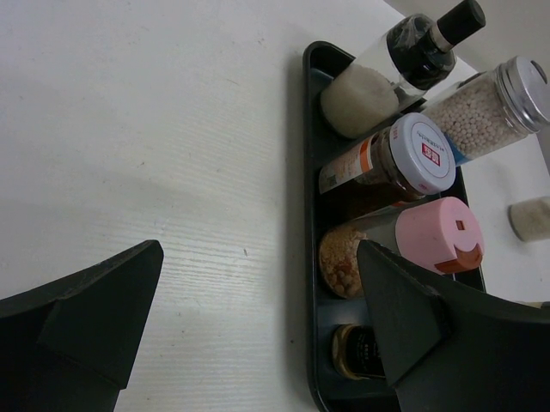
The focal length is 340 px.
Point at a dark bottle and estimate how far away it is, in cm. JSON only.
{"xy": [361, 352], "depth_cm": 23.6}
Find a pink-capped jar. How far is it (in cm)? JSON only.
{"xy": [434, 237], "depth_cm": 19.7}
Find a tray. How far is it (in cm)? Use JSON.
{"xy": [308, 171], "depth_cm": 27.2}
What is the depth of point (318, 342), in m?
0.254
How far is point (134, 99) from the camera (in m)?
0.233
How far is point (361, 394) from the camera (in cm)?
26.1
